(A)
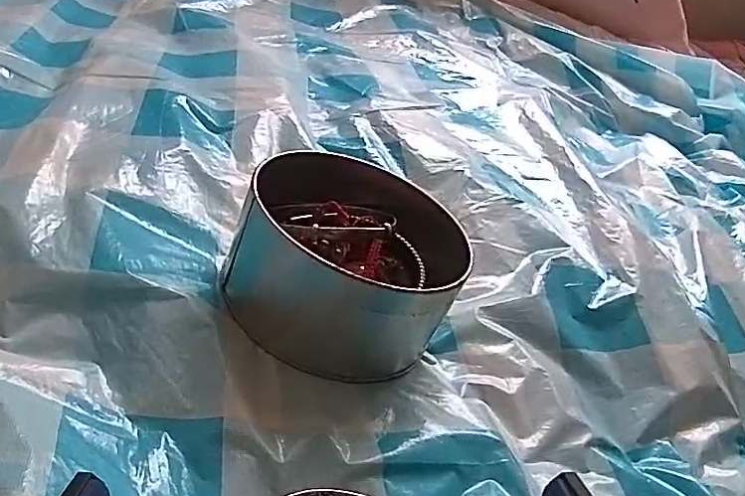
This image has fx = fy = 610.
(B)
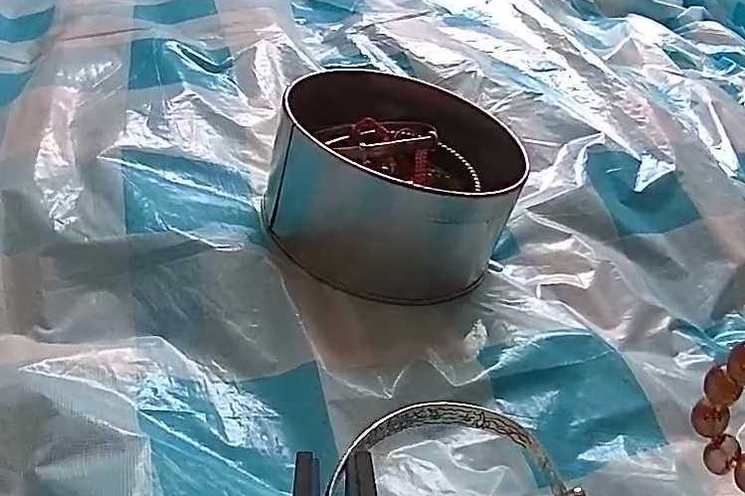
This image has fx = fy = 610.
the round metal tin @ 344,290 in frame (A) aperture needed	9 cm.
